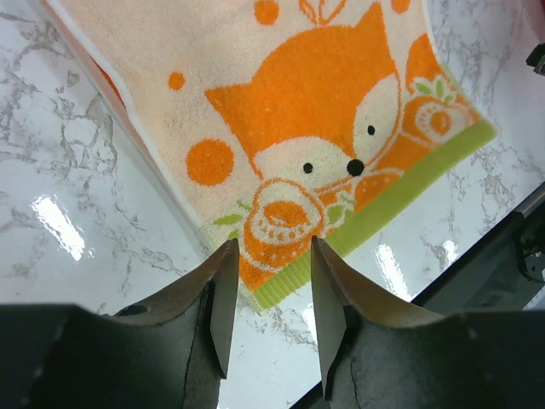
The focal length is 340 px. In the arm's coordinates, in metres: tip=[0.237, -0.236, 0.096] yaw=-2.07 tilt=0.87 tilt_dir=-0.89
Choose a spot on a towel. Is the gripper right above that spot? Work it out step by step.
Towel: at (294, 121)
Going straight down, the gripper lands at: (223, 222)
Gap right in the picture ≈ 0.050 m
Gap up in the picture ≈ 0.069 m
Picture right, in the arm's axes = (cos(yaw), sin(yaw)) = (cos(-2.07), sin(-2.07)) = (-0.479, -0.878)
Picture up, in the arm's axes = (-sin(yaw), cos(yaw)) = (0.878, -0.479)
Move = gap right * picture right + gap up * picture up = 0.050 * (-0.479, -0.878) + 0.069 * (0.878, -0.479) = (0.037, -0.077) m
Goal = tip + move = (0.237, -0.236) + (0.037, -0.077) = (0.274, -0.313) m
Distance to move = sqrt(0.037^2 + (-0.077)^2) = 0.085 m
Lined up (within 0.02 m)? 0.085 >= 0.02, so no
